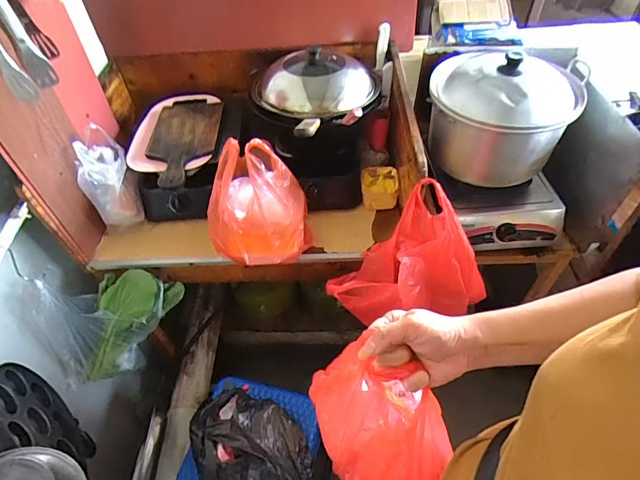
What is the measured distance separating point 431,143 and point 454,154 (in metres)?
0.071

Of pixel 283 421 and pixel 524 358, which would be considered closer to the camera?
pixel 524 358

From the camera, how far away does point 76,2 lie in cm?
107.9

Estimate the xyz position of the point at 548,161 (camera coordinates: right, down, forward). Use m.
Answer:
(0.538, -0.184, 0.922)

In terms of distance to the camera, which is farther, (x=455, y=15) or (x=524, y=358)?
(x=455, y=15)

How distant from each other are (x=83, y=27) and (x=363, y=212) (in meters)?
0.963

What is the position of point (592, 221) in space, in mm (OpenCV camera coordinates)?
(648, -45, 931)

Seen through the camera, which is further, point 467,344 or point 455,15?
point 455,15

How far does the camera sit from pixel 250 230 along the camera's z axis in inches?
34.74

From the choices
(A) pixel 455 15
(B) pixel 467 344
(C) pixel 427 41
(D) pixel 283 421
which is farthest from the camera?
(C) pixel 427 41

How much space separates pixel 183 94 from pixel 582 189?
115.0 centimetres

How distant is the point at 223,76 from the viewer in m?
1.199

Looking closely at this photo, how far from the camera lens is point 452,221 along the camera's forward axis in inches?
31.52

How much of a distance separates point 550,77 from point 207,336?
4.188 feet

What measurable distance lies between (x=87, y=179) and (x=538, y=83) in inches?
39.95

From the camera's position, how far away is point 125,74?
1.240 m

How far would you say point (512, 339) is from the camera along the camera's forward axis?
1.352 ft

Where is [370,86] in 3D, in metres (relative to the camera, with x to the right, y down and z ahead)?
(0.128, -0.393, 1.004)

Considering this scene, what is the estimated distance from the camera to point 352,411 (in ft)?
1.701

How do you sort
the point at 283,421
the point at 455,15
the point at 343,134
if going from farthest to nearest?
the point at 455,15 > the point at 343,134 > the point at 283,421

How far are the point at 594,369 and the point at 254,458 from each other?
2.490 feet

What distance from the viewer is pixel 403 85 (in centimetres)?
91.8

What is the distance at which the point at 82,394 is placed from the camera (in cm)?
106.1
